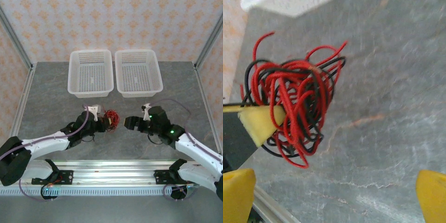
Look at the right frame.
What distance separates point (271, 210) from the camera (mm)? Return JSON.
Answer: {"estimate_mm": 356}
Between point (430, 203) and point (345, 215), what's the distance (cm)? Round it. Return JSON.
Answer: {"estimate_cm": 19}
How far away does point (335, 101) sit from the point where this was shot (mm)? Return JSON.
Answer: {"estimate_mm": 289}
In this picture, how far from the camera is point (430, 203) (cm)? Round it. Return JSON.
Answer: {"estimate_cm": 8}
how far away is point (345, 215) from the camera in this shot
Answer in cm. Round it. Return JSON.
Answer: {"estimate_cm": 24}
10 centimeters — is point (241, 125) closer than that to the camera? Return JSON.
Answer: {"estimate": false}
